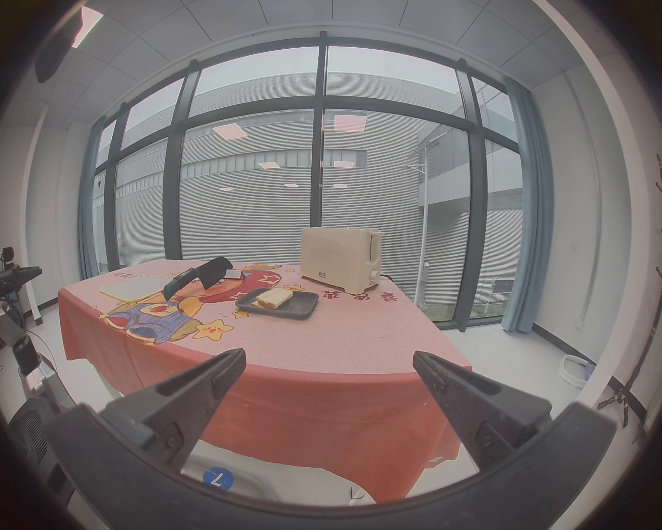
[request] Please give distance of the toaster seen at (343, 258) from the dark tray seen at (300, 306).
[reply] 6.5 inches.
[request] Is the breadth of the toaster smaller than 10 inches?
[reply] Yep.
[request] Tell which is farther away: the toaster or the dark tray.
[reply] The toaster.
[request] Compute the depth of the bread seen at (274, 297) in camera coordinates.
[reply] 13.8 inches.
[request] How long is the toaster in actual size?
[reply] 9.5 inches.
